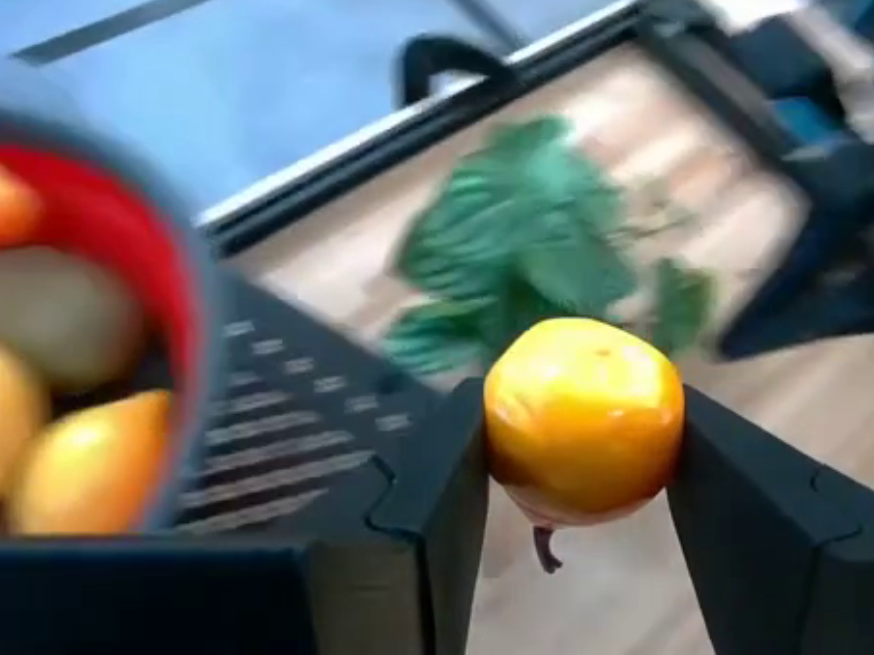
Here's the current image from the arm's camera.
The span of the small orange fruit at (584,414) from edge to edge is 3 cm.
